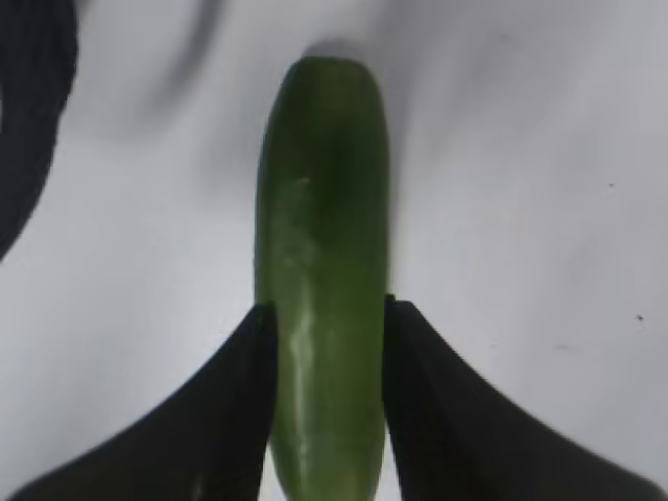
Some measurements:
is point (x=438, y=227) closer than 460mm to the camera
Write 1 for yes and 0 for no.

1

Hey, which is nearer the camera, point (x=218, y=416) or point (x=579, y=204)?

point (x=218, y=416)

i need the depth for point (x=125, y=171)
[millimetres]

200mm

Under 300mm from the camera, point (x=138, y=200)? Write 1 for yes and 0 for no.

1

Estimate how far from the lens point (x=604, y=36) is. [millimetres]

191mm

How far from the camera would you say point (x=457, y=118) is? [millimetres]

197mm

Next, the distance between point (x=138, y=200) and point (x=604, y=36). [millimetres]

187mm

